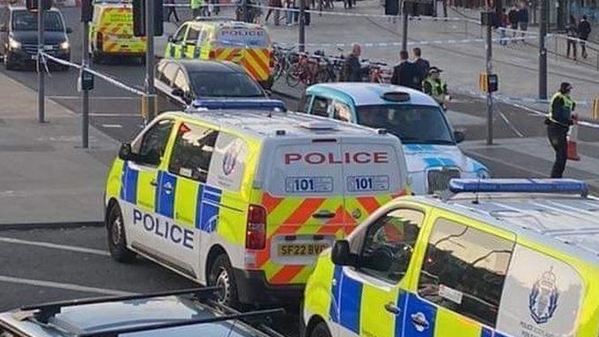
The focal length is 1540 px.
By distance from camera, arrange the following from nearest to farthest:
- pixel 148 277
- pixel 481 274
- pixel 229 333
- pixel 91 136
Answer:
pixel 229 333
pixel 481 274
pixel 148 277
pixel 91 136

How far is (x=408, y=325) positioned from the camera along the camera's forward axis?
934cm

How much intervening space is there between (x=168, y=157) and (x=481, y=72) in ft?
97.2

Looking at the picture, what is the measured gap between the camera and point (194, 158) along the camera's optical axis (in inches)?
574

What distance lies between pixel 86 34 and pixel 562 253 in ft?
68.8

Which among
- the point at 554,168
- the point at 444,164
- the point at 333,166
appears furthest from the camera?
the point at 554,168

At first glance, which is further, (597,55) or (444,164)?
(597,55)

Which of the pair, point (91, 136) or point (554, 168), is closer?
point (554, 168)

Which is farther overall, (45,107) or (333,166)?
(45,107)

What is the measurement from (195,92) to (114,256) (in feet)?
35.7

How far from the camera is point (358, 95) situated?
20.3 metres

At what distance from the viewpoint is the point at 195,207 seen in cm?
1422

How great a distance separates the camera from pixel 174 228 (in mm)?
14695

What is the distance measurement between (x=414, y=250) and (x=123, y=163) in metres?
7.09

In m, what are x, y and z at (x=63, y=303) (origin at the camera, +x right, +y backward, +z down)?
(-1.19, -7.74, 0.68)

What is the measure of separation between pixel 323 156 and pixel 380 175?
0.56 metres

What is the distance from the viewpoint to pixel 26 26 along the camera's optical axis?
43913 millimetres

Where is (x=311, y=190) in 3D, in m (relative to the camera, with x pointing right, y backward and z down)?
(0.10, -13.25, 0.19)

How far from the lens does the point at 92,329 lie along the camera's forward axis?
285 inches

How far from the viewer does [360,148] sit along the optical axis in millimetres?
13434

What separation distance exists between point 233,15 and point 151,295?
217ft

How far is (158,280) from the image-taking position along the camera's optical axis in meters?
15.6

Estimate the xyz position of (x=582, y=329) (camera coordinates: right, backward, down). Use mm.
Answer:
(1424, -7795, 808)
